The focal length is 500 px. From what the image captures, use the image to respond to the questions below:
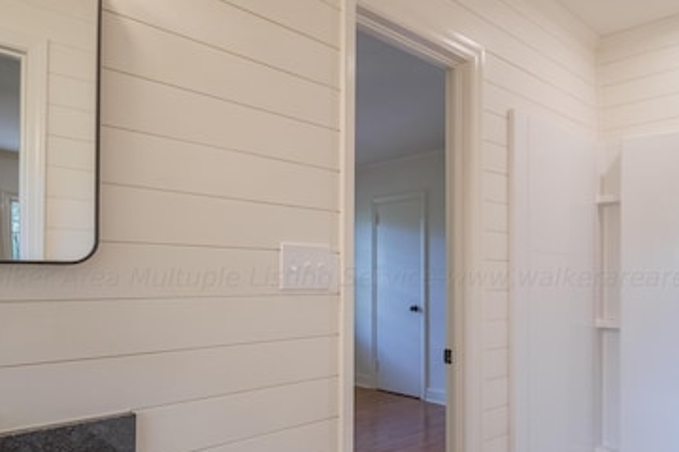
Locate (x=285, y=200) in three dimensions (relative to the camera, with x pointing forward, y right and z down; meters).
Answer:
(1.43, -0.15, -0.06)

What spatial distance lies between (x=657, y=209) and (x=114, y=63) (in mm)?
2434

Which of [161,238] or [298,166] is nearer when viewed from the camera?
[161,238]

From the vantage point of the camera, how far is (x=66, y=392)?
101cm

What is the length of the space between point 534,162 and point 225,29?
1517mm

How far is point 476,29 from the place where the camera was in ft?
6.95

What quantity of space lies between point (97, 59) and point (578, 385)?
2449mm

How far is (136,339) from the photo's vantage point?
112 centimetres

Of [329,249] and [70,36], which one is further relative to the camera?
[329,249]

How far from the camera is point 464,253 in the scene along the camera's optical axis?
1999mm

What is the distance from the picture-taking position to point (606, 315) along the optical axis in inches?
103

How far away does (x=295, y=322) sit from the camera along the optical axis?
1421 mm

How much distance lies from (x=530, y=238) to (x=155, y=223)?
1674mm

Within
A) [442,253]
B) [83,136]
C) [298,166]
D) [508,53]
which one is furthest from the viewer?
[442,253]

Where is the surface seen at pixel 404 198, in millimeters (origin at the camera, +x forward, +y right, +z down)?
(5442, 701, -266)

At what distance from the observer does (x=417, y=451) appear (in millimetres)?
3590

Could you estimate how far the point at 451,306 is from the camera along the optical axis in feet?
6.63

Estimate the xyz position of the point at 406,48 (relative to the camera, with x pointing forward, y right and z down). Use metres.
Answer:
(1.90, 0.24, -0.64)

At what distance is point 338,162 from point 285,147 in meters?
0.20

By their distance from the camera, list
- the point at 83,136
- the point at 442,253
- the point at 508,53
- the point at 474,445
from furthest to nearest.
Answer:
the point at 442,253
the point at 508,53
the point at 474,445
the point at 83,136

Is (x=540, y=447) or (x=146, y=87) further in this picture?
(x=540, y=447)

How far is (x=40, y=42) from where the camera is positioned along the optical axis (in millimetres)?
1049

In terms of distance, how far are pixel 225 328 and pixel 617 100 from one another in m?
2.55
